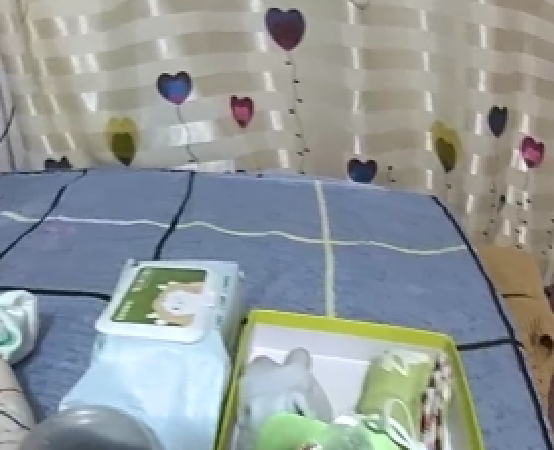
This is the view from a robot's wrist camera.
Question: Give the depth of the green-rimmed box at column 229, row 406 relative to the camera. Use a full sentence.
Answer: The photo places the green-rimmed box at column 229, row 406 at a depth of 263 millimeters.

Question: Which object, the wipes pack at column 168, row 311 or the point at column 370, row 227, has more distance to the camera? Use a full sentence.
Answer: Comparing the wipes pack at column 168, row 311 with the point at column 370, row 227, the object at greater depth is the point at column 370, row 227.

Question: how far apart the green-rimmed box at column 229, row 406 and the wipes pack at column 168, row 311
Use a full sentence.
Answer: A string stretched from the green-rimmed box at column 229, row 406 to the wipes pack at column 168, row 311 would measure 66 millimeters.

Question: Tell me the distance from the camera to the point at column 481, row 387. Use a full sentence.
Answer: From the lens, the point at column 481, row 387 is about 341 millimeters away.

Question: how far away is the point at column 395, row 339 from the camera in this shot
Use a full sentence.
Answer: The point at column 395, row 339 lies at roughly 349 millimeters from the camera.

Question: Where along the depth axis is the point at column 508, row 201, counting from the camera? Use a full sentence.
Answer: By my estimate, the point at column 508, row 201 is 755 millimeters from the camera.

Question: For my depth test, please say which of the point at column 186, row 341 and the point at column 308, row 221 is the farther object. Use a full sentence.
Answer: Comparing the point at column 186, row 341 with the point at column 308, row 221, the object at greater depth is the point at column 308, row 221.

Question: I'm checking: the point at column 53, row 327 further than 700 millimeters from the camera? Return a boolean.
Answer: False

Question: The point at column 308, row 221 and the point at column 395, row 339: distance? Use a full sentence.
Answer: Going straight from the point at column 308, row 221 to the point at column 395, row 339 covers 236 millimeters.

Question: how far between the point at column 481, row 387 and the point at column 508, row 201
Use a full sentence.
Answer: A straight line from the point at column 481, row 387 to the point at column 508, row 201 would be 500 millimeters long.

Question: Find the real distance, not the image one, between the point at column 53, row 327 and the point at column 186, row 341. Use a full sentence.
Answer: A string stretched from the point at column 53, row 327 to the point at column 186, row 341 would measure 163 millimeters.

